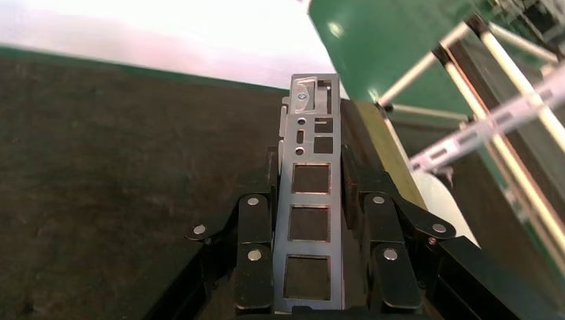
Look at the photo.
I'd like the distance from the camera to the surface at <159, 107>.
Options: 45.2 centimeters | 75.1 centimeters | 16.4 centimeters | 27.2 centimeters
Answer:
27.2 centimeters
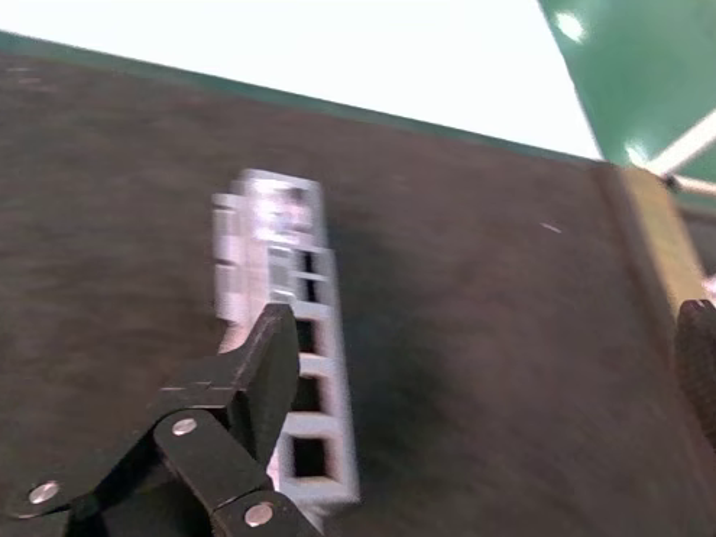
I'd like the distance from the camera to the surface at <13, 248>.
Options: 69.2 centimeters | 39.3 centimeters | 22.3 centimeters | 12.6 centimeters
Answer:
22.3 centimeters
